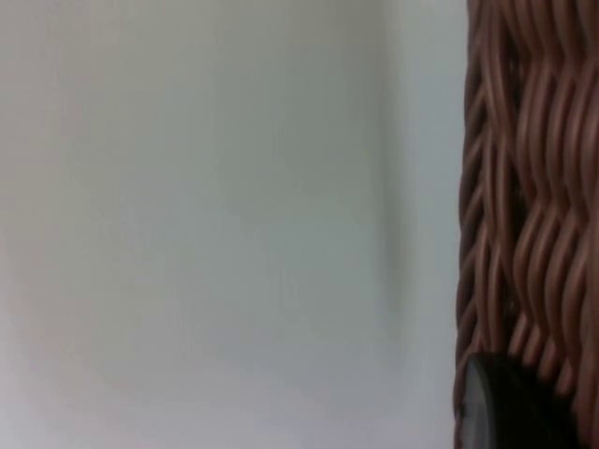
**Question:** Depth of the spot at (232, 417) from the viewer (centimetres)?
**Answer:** It's roughly 32.3 centimetres from the lens.

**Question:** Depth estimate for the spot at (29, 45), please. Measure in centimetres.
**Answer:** That's 26.4 centimetres.

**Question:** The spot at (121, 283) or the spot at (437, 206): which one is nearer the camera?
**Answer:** The spot at (121, 283) is the nearer one.

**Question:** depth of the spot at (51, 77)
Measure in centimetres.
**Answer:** 26.9 centimetres, roughly.

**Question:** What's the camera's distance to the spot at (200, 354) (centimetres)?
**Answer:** It's about 31.2 centimetres away.

